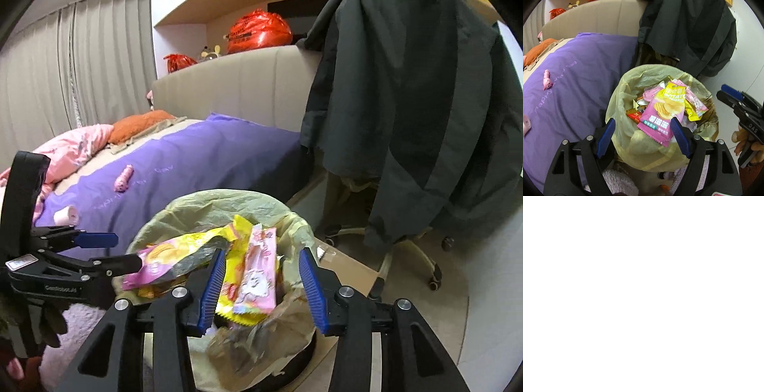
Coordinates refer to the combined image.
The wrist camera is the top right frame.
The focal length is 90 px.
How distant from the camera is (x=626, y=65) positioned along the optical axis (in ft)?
1.11

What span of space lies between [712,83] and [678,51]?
2.621ft

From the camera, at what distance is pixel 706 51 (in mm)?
350

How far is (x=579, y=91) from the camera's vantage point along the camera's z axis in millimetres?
210

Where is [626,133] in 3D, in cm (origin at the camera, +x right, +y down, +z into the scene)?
(-2.3, 5.5, 12.9)

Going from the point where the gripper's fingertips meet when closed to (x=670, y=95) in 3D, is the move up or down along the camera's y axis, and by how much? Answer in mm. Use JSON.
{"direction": "up", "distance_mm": 36}

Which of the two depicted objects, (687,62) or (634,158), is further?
(687,62)

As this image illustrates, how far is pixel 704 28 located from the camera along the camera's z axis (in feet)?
0.92

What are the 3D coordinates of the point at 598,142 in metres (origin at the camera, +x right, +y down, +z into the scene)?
(-0.039, 0.040, 0.067)

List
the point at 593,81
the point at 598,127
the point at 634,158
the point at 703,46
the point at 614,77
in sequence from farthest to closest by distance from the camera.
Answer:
the point at 703,46 → the point at 614,77 → the point at 593,81 → the point at 598,127 → the point at 634,158

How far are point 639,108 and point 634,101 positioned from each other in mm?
24

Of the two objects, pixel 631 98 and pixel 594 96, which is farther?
pixel 594 96

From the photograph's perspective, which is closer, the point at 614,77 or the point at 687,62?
the point at 614,77

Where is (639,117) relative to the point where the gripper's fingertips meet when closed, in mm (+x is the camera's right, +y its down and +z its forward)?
(-4, -1, 17)

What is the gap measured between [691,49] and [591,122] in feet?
1.67

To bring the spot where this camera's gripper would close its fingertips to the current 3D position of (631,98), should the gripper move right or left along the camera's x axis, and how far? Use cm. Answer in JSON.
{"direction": "left", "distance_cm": 2.3}

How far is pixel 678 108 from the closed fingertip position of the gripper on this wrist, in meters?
0.06

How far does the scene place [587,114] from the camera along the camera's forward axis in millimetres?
181

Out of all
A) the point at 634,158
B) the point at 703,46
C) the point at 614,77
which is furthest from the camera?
the point at 703,46

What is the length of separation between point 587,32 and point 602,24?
6.40 inches

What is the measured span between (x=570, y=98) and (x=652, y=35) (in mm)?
523

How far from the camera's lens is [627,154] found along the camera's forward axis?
14.2cm

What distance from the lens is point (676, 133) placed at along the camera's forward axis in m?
0.09

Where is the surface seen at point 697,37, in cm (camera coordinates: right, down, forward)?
(27.6, -29.3, 32.8)

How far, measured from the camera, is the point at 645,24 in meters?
0.44

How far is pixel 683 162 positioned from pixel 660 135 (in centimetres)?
5.8

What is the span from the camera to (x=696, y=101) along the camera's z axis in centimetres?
18.6
